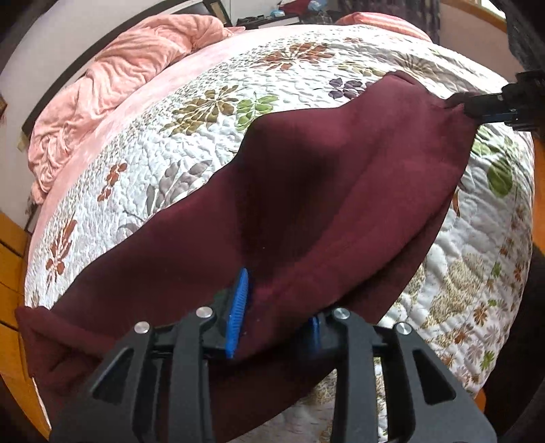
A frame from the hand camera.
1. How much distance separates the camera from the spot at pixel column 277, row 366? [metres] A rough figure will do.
Around 0.09 m.
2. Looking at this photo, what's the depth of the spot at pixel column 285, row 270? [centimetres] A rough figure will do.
Looks like 11 cm.
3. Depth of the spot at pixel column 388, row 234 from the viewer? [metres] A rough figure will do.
I'd estimate 0.09 m.
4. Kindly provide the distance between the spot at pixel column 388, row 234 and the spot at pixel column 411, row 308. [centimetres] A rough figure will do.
Somewhere around 5 cm.
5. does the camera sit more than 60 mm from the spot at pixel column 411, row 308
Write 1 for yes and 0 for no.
1
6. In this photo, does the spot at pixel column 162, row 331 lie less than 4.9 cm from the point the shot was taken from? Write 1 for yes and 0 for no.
0
